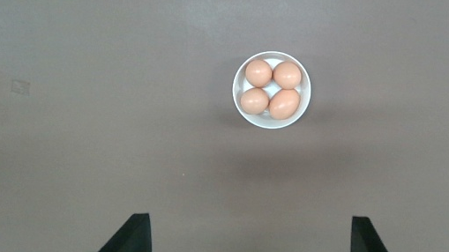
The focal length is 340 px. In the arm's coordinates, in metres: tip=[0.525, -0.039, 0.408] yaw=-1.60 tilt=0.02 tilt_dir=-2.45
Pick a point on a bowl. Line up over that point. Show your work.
Bowl: pixel (273, 56)
Spot straight below the gripper: (264, 107)
Offset right in the image ≈ 0.016 m
Offset up in the image ≈ 0.076 m
Image right, in the arm's axes = (cos(yaw), sin(yaw)) = (cos(-1.60), sin(-1.60)) = (-0.029, -1.000)
Image up, in the arm's axes = (-sin(yaw), cos(yaw)) = (1.000, -0.029)
Move = offset right · image right + offset up · image up = 0.016 · (-0.029, -1.000) + 0.076 · (1.000, -0.029) = (0.076, -0.018) m
New position = tip + move = (0.525, -0.039) + (0.076, -0.018) = (0.601, -0.057) m
Length of the move = √(0.076² + (-0.018)²) = 0.078 m
Lined up before moving (within 0.02 m)? 0.078 ≥ 0.02, so no
